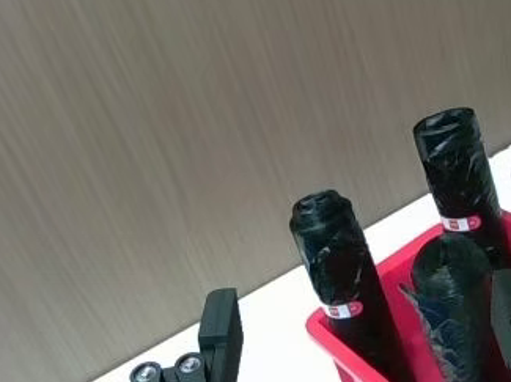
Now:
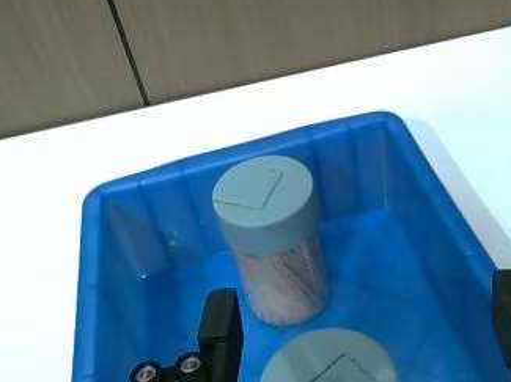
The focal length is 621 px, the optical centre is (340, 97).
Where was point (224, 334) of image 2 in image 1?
on the gripper
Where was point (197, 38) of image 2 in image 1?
[13, 363]
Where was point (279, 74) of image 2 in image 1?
[106, 370]
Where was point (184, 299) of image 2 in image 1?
out of view
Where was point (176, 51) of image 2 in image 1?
out of view
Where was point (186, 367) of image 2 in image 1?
on the gripper
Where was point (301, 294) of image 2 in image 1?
out of view
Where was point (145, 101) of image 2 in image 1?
out of view
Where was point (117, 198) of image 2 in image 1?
out of view
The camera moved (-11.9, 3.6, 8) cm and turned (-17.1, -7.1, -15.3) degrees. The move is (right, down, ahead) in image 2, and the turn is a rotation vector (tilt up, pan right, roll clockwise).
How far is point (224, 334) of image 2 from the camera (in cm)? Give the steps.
Same point in image 1: it moves with the camera, so can't triangulate
Depth ≈ 16.6 cm
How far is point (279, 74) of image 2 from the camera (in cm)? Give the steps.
Same point in image 1: (106, 370)
Lens distortion: small
Corrected for the turn = (106, 370) rotated by (17.1, 7.1, 15.3) degrees = (169, 112)
Shift in x = 169 - 279 = -110 px
Pixels from centre = 169 - 340 = -171 px
Depth = (focal length * move right - pixels from centre * move ahead) / shift = (621 * (-11.9) - (-171) * 8) / (-110) = (-7389.9 - (-1368)) / (-110) = -6021.9 / (-110) = 54.7 cm
